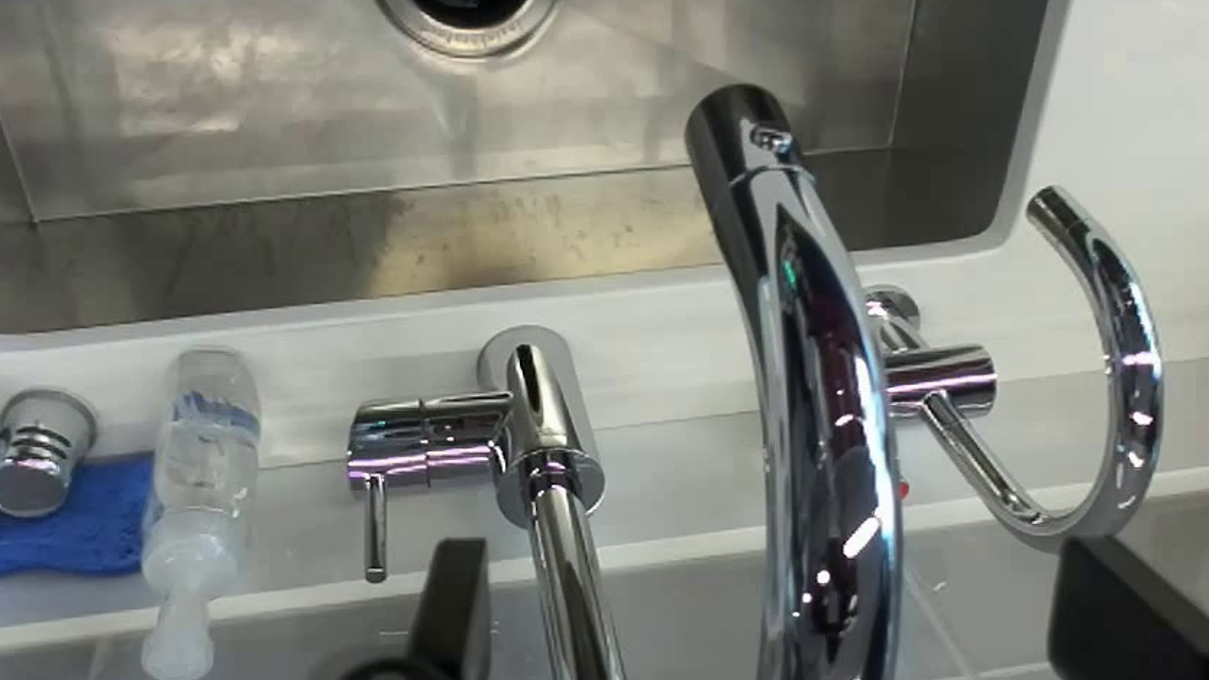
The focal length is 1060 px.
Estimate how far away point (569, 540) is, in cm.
47.4
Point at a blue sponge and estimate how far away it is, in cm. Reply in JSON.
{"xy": [57, 520], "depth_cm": 52.7}
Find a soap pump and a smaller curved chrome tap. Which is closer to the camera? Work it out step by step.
Soap pump: at (201, 491), depth ~ 49.8 cm
Smaller curved chrome tap: at (1128, 375), depth ~ 38.4 cm
Compare the depths: 38.4 < 49.8
Closer to the camera: smaller curved chrome tap
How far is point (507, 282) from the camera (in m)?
0.61
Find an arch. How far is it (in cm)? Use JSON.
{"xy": [824, 491], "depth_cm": 22.7}
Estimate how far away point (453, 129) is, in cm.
68.7
